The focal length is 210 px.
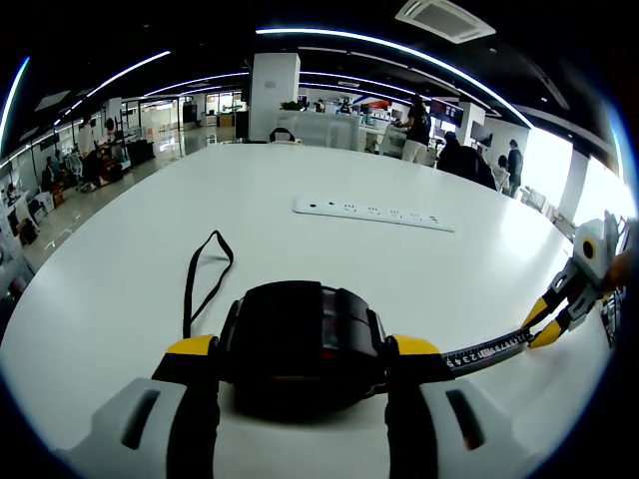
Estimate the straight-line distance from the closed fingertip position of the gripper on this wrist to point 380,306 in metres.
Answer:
0.091

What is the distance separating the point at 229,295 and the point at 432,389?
0.571 feet

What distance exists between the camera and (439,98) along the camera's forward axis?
438.2 cm

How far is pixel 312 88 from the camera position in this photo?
16.492 ft

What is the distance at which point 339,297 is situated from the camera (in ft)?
0.295

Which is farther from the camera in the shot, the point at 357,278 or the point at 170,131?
the point at 170,131

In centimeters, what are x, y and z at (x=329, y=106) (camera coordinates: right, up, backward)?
(43.1, 331.4, -441.9)

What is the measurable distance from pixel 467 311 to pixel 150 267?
0.362 meters

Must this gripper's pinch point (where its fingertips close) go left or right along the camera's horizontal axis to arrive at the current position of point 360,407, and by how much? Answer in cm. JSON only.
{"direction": "right", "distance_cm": 2.9}

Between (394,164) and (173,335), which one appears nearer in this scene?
(173,335)

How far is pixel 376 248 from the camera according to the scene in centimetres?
25.9

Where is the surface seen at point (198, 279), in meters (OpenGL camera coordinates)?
(-0.115, -0.040, -0.188)

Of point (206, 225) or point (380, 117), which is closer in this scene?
point (206, 225)

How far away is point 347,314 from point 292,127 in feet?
3.107

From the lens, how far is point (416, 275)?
22.2cm

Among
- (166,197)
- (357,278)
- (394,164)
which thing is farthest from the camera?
(394,164)

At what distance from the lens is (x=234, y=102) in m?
4.729

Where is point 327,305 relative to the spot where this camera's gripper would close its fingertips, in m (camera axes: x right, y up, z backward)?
(0.003, 0.032, 0.032)

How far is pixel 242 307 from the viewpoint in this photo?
91mm

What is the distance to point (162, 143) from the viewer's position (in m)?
4.071

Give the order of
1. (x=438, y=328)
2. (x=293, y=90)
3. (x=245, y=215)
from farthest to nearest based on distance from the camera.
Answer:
(x=293, y=90), (x=245, y=215), (x=438, y=328)

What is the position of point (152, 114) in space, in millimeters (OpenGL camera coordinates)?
(-4280, 3382, -3605)

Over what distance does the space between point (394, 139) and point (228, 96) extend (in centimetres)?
495.4

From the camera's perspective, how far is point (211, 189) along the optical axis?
0.375m

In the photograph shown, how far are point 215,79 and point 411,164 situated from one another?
21.252ft

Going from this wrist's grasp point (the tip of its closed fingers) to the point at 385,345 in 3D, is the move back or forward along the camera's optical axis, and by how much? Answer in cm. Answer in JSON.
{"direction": "back", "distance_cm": 2.4}

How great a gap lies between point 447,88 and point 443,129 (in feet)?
8.723
